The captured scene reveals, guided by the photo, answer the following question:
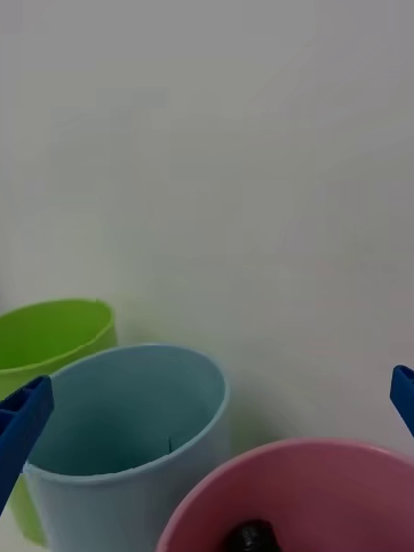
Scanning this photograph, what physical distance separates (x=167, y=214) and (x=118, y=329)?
224 mm

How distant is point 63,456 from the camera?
0.40 m

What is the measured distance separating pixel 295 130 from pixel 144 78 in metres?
0.18

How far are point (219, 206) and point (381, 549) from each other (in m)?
0.28

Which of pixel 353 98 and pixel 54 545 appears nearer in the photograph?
pixel 353 98

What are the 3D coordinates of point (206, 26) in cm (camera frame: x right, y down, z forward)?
(-0.1, -20.1, 35.2)

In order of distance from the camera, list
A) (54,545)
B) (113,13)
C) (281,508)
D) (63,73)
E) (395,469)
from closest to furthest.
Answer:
(395,469)
(281,508)
(54,545)
(113,13)
(63,73)

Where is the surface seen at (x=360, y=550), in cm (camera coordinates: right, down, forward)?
(9.8, 17.4, 28.7)

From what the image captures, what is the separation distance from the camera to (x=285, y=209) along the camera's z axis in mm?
355

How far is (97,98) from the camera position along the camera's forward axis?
0.49m

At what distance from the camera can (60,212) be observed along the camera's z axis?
2.093ft

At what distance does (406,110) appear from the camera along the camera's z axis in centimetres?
26.7

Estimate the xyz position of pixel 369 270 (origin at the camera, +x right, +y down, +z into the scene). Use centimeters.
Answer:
(11.7, -0.4, 32.0)

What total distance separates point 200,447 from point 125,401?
157 millimetres

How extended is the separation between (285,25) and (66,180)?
379mm

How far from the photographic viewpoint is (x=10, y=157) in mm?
697

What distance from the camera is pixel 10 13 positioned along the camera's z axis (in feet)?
1.85

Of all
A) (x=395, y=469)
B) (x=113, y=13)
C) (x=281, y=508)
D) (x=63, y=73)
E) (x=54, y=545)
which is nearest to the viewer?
(x=395, y=469)

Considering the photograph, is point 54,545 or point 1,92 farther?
point 1,92

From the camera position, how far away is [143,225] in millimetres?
501

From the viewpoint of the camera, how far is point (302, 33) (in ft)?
0.98

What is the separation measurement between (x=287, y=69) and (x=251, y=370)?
27.8cm

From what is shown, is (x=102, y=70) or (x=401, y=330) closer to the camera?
(x=401, y=330)
